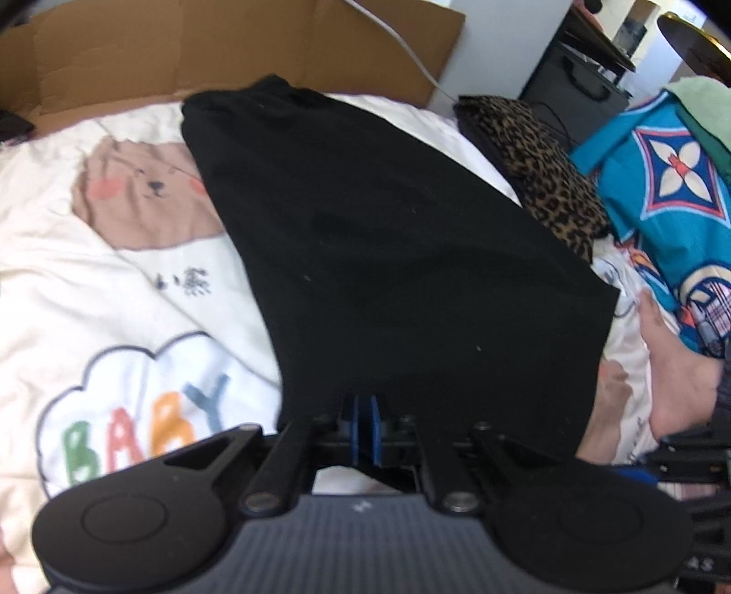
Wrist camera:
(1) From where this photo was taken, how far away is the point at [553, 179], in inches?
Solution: 15 inches or so.
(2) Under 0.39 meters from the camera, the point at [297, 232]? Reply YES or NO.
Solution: YES
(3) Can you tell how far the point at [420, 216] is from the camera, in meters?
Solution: Around 0.31 meters.
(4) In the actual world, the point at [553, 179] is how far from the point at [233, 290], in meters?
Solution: I get 0.43 meters.
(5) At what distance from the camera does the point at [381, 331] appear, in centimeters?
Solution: Approximately 23 centimeters.
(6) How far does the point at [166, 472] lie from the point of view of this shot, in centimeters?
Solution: It's about 6 centimeters away.
